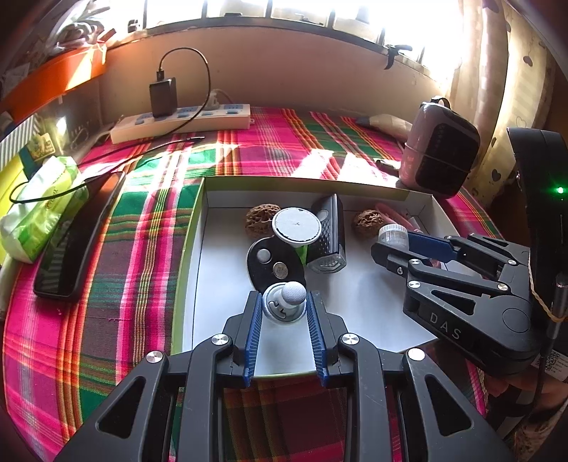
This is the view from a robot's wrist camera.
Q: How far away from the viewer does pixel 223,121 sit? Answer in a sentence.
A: I'd estimate 29.8 centimeters.
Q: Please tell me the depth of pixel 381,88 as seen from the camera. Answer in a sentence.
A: Pixel 381,88 sits about 42.0 centimeters away.
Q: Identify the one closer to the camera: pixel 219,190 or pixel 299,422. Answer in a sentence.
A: The closer one is pixel 299,422.
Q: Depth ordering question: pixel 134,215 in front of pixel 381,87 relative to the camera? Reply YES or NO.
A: YES
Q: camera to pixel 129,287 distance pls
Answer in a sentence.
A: I'd estimate 13.3 centimeters.
